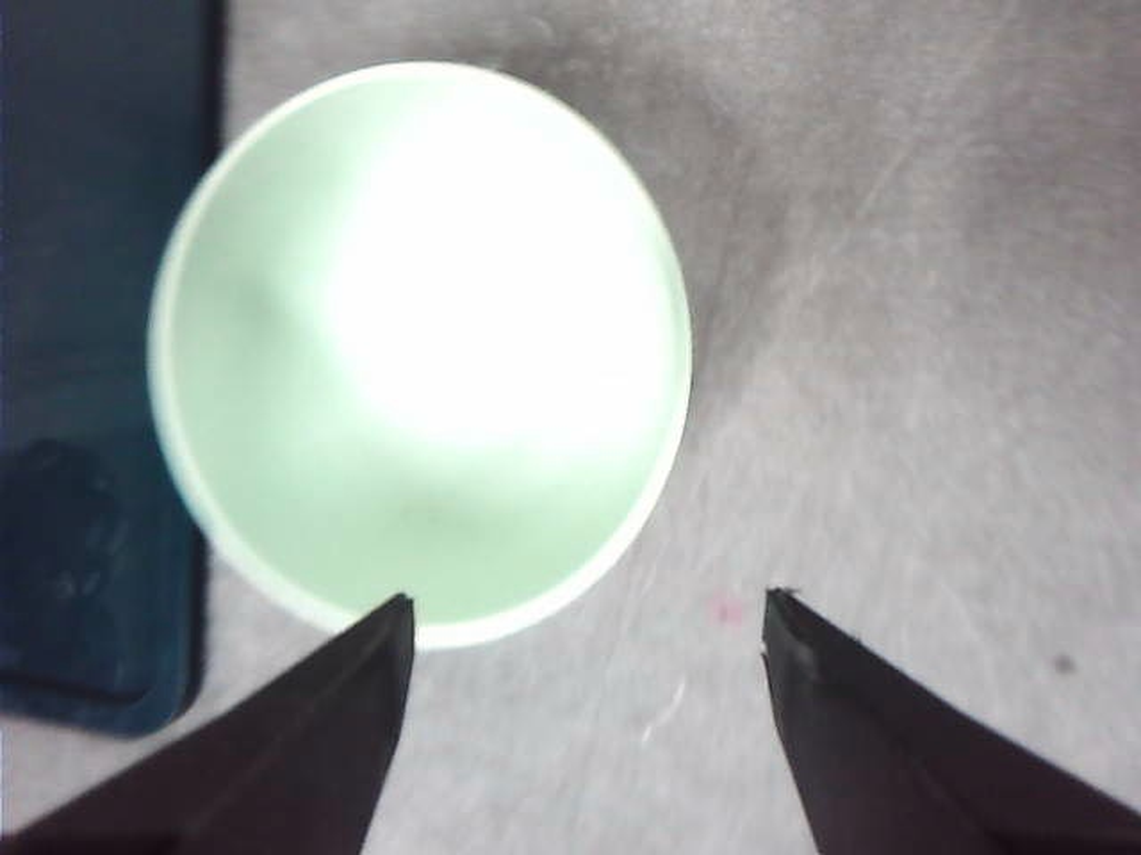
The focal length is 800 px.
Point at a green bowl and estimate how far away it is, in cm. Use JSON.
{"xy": [423, 348], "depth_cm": 25.2}
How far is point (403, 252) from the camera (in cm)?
25.1
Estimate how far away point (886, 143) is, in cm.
21.7
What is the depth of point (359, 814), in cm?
10.1
